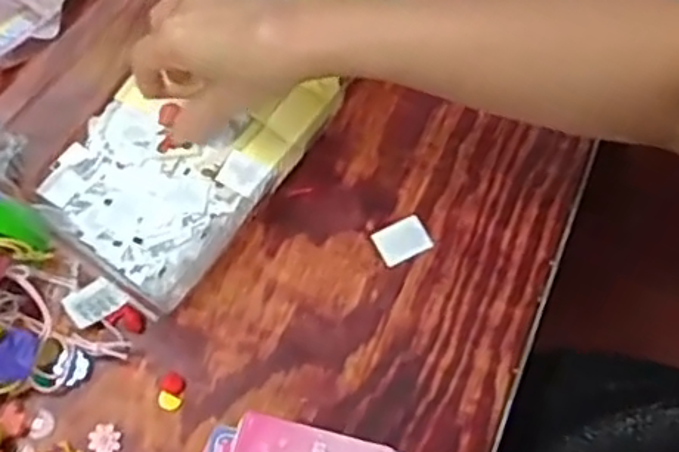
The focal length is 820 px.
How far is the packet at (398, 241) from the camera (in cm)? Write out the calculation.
Opposite edges: (378, 253), (426, 229)
Actual size ~ 3.4 cm
Size in the image = sqrt((426 - 378)**2 + (253 - 229)**2) = 54 px
Depth = focal length * actual size / size in the image = 820 * 3.4 / 54 = 51.6 cm
